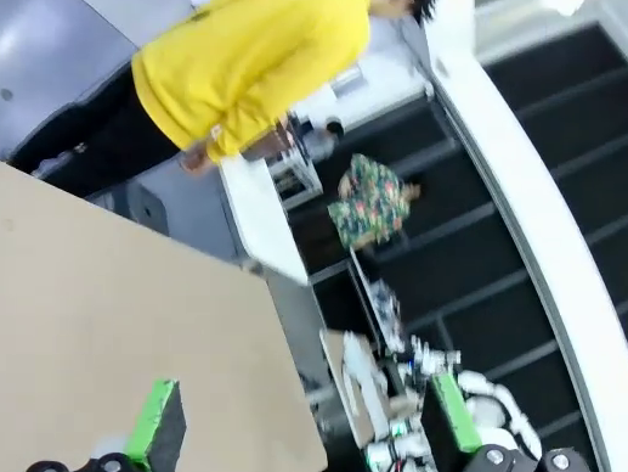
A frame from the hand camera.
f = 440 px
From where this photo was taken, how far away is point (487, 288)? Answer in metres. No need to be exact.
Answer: 4.36 metres, roughly.
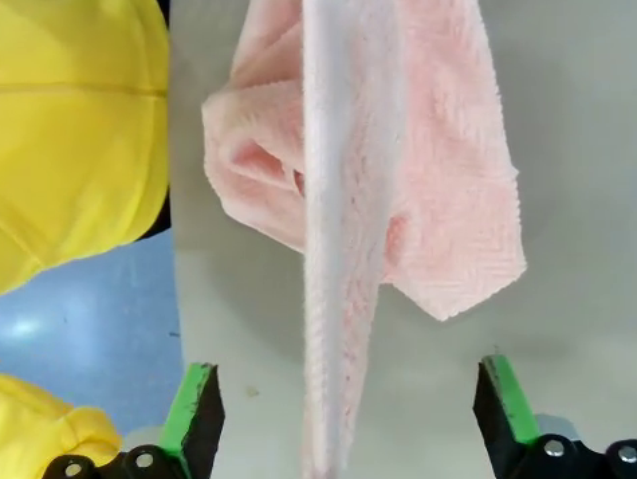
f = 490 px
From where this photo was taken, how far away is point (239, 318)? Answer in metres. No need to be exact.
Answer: 0.58 metres, roughly.
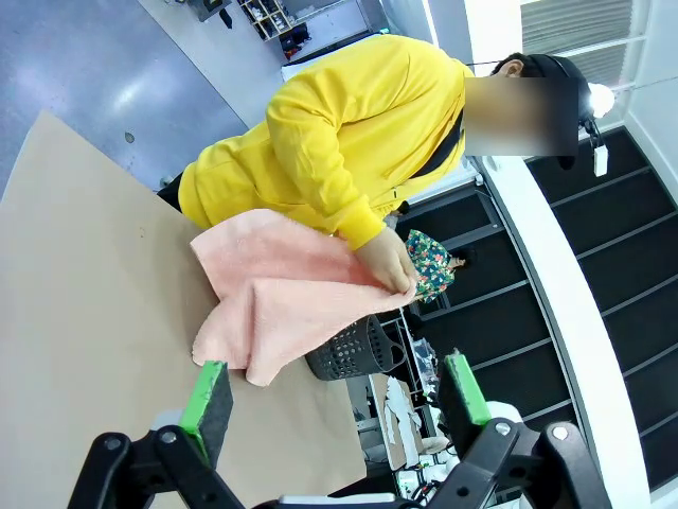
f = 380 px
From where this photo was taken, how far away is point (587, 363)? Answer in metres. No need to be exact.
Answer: 3.63 metres, roughly.
